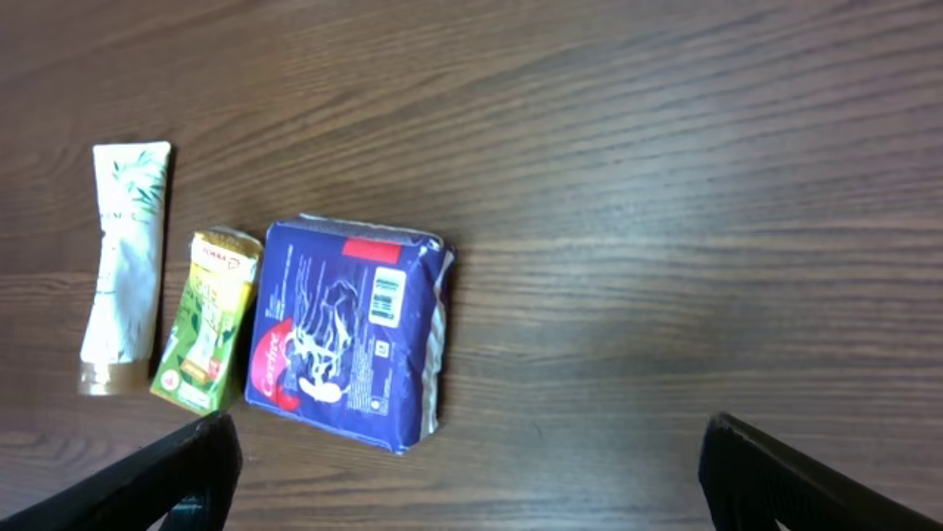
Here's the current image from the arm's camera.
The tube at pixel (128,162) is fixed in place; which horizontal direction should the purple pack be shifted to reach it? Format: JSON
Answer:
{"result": "left"}
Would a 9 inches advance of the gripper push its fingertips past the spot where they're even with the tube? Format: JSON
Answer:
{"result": false}
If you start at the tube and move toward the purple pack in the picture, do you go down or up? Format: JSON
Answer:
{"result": "down"}
